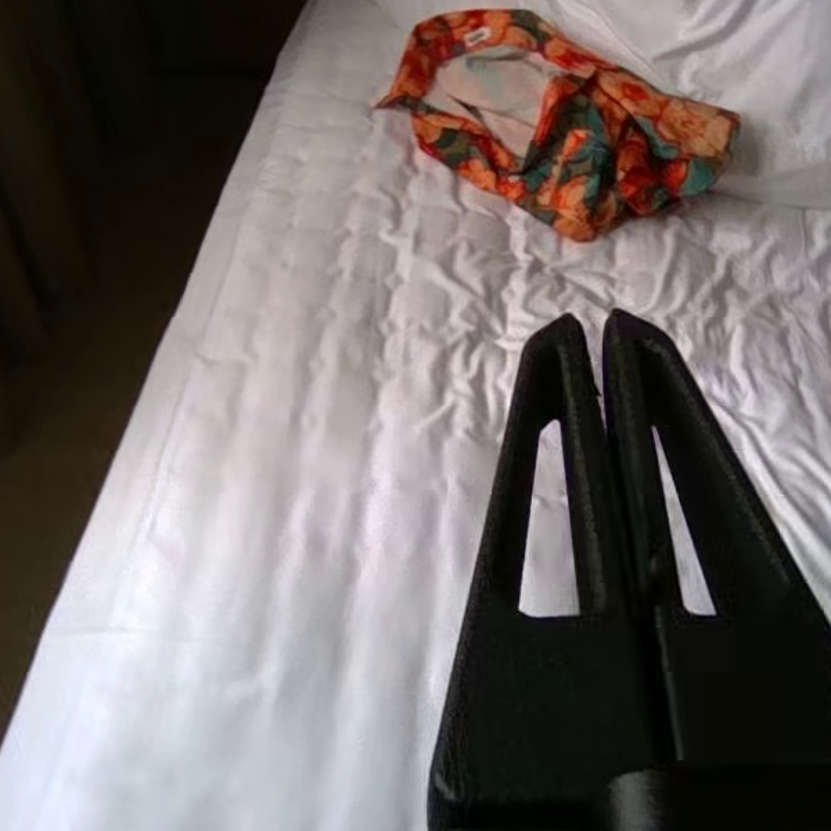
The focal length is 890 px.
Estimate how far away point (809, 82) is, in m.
1.056
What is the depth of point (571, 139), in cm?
103.9
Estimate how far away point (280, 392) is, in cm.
85.1
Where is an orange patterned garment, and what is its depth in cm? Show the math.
Pixel: (542, 121)
Edges: (515, 203), (590, 52)
Span in pixels = sqrt((590 - 515)^2 + (203 - 52)^2) = 169 px
True span ≈ 20.4 cm
Depth = focal length * true span / span in pixels = 890 * 20.4 / 169 = 107.4 cm
